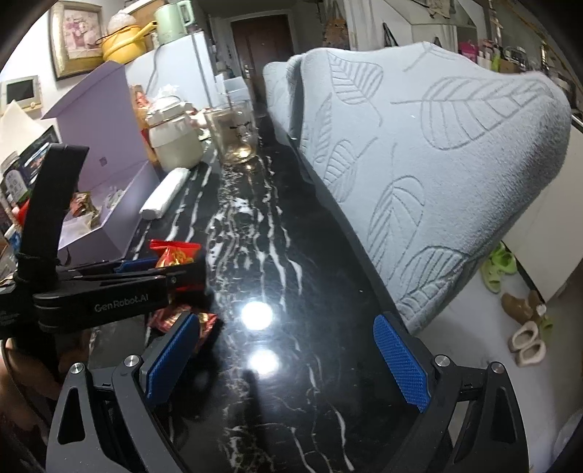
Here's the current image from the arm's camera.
How much distance separates the camera from the spot at pixel (116, 363), in inches? No need to be exact. Reply in plain English.
=> Close to 6 in.
How far back from the lens is the spot at pixel (352, 159), in inches? No need to be exact. Reply in plain English.
=> 11 in from the camera.
Can you estimate how far the spot at pixel (473, 219) is from the spot at pixel (227, 291), in inches? No need to be exact. Reply in plain English.
=> I get 8 in.
Range to the spot at pixel (227, 291), in inches? No need to be exact. Reply in plain English.
=> 7 in from the camera.
